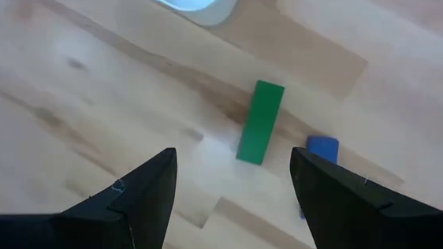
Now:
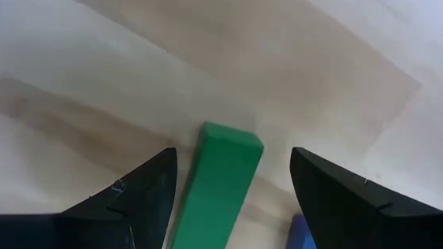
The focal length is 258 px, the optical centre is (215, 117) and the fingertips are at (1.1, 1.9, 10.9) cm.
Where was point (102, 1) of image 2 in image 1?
[222, 32]
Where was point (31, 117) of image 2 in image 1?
[198, 88]
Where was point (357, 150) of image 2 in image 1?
[335, 97]
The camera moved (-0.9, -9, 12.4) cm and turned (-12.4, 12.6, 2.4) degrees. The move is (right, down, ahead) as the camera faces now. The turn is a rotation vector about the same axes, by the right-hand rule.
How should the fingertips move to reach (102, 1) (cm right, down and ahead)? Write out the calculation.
Same point in image 1: (222, 32)
Lens distortion: small
Without the rotation = (222, 32) rotated by (12.4, -12.6, -2.4) degrees = (157, -38)
Disparity in x = 157 - 102 = 55 px
Pixels from centre = 157 - 215 = -58 px
Depth = (focal length * move right - pixels from centre * move ahead) / disparity = (258 * (-0.9) - (-58) * 12.4) / 55 = (-232.2 - (-719.2)) / 55 = 487 / 55 = 8.9 cm
Right of the camera = (x - centre x) * depth / focal length = (102 - 215) * 8.9 / 258 = -3.9 cm
Down from the camera = (y - centre y) * depth / focal length = (1 - 117) * 8.9 / 258 = -4.0 cm
From the fingertips = (right, down, depth) - fingertips = (-3.9, -4.0, 8.9) - (1.1, 1.9, 10.9) = (-5.0, -5.9, -2.0) cm
Between the fingers? no
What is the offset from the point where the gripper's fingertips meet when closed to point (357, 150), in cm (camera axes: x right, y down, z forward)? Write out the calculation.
Same point in image 1: (335, 97)
Lens distortion: small
Without the rotation = (335, 97) rotated by (12.4, -12.6, -2.4) degrees = (273, 39)
Disparity in y = 39 - 150 = -111 px
Pixels from centre = 39 - 117 = -78 px
Depth = (focal length * move down - pixels from centre * move ahead) / disparity = (258 * (-9) - (-78) * 12.4) / (-111) = (-2322 - (-967.2)) / (-111) = -1354.8 / (-111) = 12.2 cm
Right of the camera = (x - centre x) * depth / focal length = (357 - 215) * 12.2 / 258 = 6.7 cm
Down from the camera = (y - centre y) * depth / focal length = (150 - 117) * 12.2 / 258 = 1.6 cm
From the fingertips = (right, down, depth) - fingertips = (6.7, 1.6, 12.2) - (1.1, 1.9, 10.9) = (5.6, -0.3, 1.3) cm
Between the fingers? no
